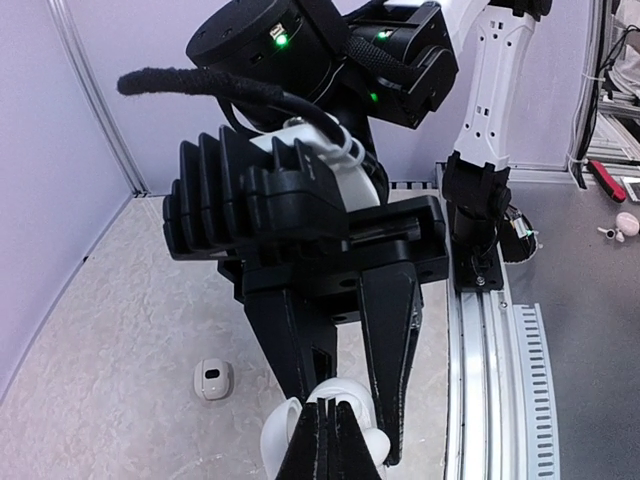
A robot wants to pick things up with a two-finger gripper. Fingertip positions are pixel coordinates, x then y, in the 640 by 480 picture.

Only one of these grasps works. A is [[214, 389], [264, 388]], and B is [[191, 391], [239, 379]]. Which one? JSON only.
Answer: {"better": "B", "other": "finger_hits_object"}

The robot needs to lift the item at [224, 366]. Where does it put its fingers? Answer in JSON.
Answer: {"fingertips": [[192, 383], [239, 378]]}

